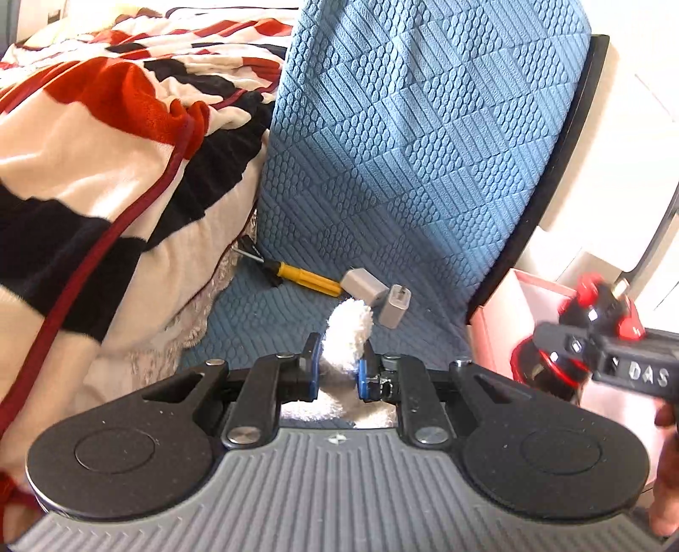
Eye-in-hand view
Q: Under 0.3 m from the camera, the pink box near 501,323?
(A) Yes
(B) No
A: B
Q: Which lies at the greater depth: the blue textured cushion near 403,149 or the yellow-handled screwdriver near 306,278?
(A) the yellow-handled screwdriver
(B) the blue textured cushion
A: A
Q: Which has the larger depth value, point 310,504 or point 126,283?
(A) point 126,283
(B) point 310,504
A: A
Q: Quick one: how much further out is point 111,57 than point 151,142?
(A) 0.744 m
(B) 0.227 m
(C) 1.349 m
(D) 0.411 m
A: B
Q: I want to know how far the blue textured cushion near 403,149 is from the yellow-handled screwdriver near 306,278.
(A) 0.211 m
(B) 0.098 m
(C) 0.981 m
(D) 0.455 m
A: A
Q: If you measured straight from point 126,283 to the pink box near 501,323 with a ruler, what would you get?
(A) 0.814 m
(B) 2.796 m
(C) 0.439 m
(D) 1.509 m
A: C
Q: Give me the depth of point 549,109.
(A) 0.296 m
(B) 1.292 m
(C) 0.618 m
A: A
